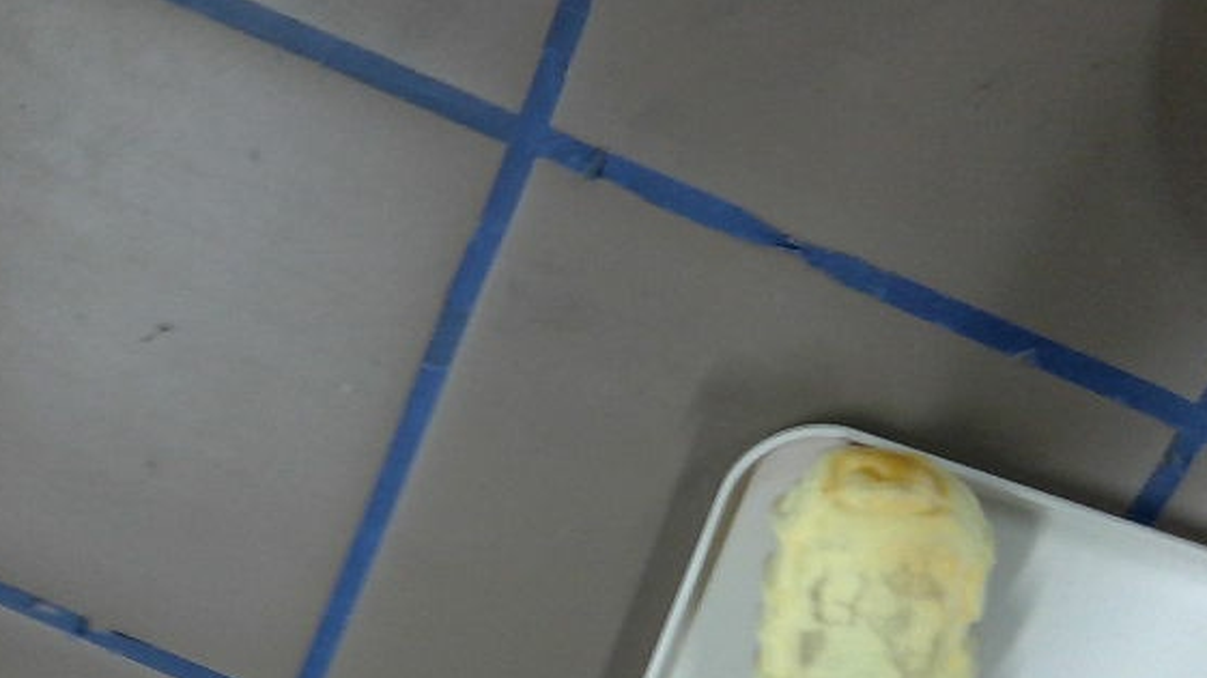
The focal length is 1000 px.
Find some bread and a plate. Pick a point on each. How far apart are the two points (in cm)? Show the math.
Bread: at (878, 569), depth ≈ 29.3 cm
Plate: at (1117, 633), depth ≈ 34.1 cm
Gap in the image plane ≈ 10.1 cm
Depth gap = 34.1 - 29.3 = 4.8 cm
Straight-line distance = √(gap in the image plane² + depth gap²) = √(10.1² + 4.8²) = 11.2 cm
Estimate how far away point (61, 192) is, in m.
0.336
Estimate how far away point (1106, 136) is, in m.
0.300
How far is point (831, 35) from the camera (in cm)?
30.0
